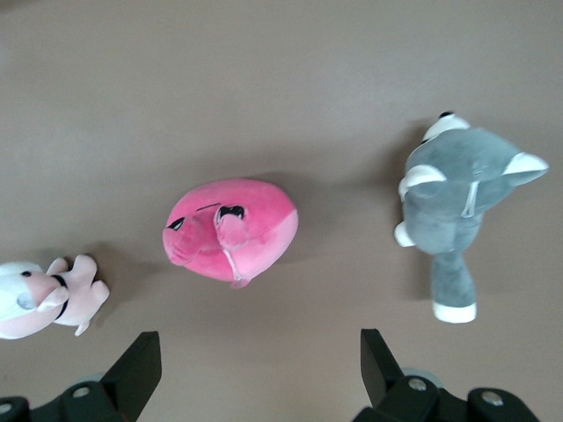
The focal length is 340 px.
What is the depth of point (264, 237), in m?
0.43
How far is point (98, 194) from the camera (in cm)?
58.5
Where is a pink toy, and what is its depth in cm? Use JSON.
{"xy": [231, 228], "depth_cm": 36.8}
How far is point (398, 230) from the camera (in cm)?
53.3
